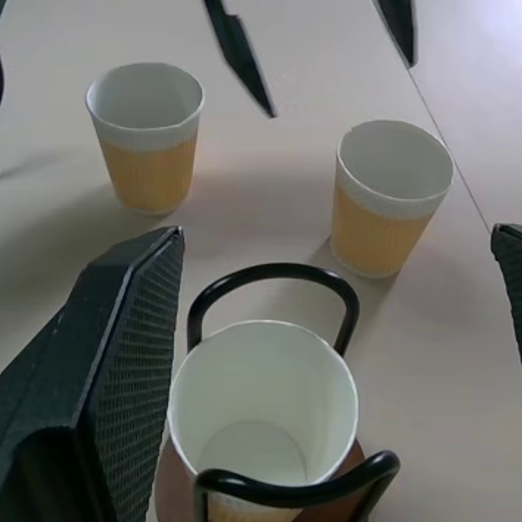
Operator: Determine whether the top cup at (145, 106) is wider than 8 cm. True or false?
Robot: False
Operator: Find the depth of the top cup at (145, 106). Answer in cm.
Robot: 40.9 cm
